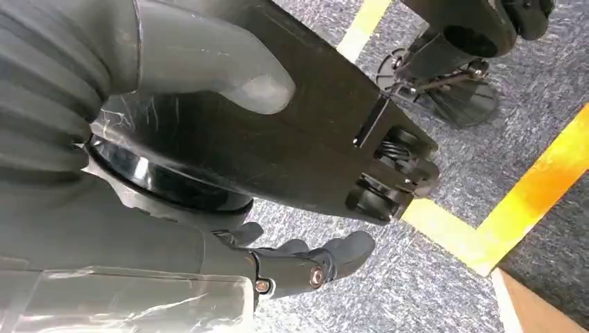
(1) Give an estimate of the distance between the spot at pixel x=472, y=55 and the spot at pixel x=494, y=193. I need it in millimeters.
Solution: approximately 463 millimeters
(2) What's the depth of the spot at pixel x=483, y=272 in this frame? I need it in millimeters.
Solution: approximately 671 millimeters
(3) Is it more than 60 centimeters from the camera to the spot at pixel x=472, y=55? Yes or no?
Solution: no
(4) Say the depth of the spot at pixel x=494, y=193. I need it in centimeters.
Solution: approximately 67.5 centimeters
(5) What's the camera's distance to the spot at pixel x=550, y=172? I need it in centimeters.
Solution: approximately 62.9 centimeters
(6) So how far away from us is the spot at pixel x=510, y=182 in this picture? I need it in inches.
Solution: approximately 26.1 inches
